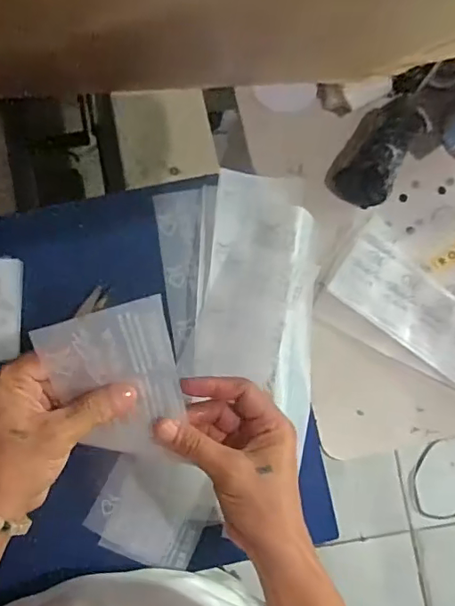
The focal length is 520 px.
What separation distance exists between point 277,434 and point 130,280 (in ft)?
0.758

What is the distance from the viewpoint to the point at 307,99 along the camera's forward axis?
0.777m

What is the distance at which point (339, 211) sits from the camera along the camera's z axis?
737mm

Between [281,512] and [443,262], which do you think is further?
[443,262]

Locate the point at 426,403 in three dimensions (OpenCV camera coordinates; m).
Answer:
(0.238, 0.131, 0.668)

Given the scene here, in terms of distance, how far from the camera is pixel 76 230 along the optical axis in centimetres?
51.9

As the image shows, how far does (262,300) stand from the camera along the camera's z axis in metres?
0.523

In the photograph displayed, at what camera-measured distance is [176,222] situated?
543 mm

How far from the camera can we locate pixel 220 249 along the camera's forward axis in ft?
1.780

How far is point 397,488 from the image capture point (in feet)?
4.467

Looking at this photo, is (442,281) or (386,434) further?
(442,281)

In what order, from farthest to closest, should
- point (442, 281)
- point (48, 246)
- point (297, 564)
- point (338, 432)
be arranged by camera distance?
point (442, 281) > point (338, 432) > point (48, 246) > point (297, 564)

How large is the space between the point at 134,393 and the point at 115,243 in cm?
21.4

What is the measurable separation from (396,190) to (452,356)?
22.3cm

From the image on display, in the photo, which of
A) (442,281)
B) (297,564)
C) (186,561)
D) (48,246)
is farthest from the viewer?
(442,281)

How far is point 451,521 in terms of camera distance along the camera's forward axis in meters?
1.365

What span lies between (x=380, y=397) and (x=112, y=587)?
413mm

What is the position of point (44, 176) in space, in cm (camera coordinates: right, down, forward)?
(-21.0, -13.5, 60.6)

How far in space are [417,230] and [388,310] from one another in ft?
0.395

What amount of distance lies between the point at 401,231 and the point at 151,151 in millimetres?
330

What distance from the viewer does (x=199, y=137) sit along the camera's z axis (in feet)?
2.381

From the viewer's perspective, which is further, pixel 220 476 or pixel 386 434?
pixel 386 434

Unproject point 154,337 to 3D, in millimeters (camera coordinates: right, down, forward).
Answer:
(-50, 25, 345)
